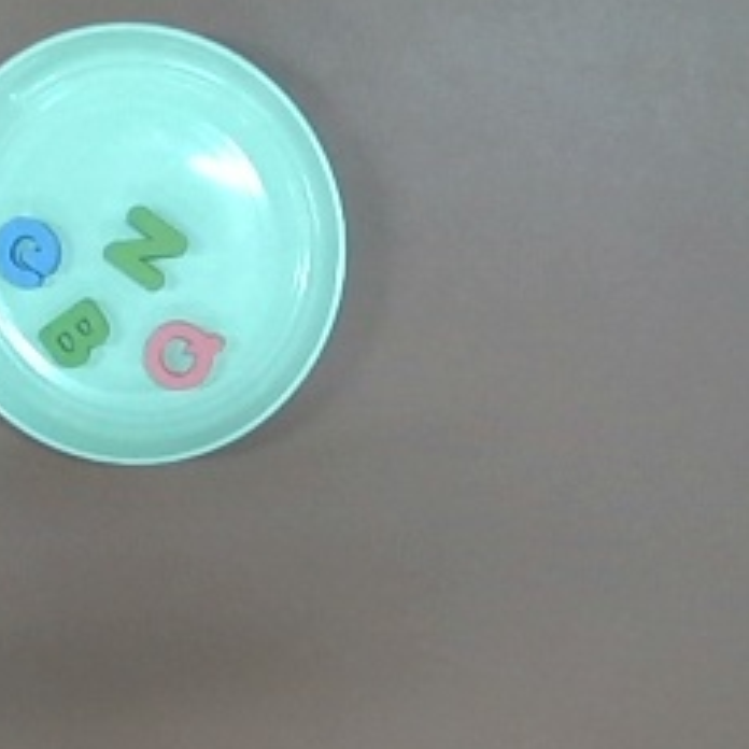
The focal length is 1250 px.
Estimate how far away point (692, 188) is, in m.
0.58
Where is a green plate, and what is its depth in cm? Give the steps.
Position in the image: (127, 221)
Edge pixels: (132, 24), (132, 463)
Size in pixels = 463 - 24 = 439 px
Physical size ≈ 19.8 cm
Distance = focal length × physical size / size in pixels = 1250 × 19.8 / 439 = 56.4 cm
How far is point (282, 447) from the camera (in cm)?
62.0
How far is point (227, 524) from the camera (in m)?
0.63
